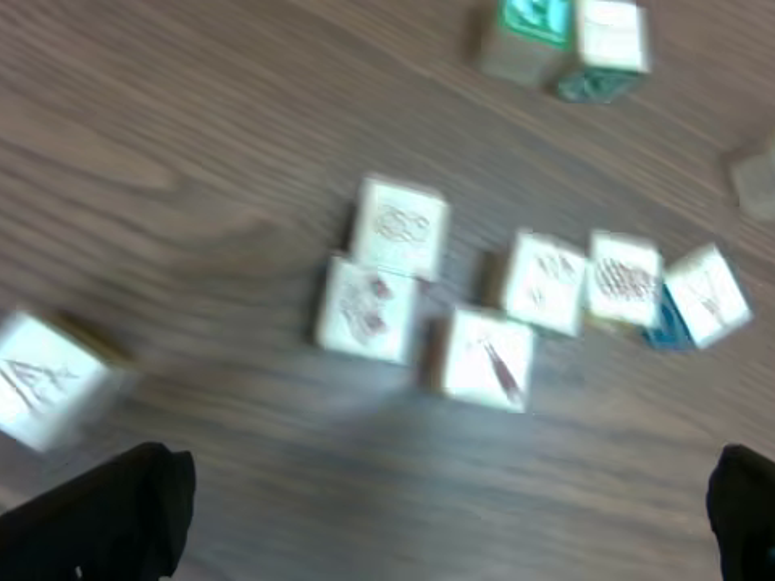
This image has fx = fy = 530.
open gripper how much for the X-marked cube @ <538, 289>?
0.031m
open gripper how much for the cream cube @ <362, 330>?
0.031m
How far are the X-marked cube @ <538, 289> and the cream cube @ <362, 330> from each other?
0.067m
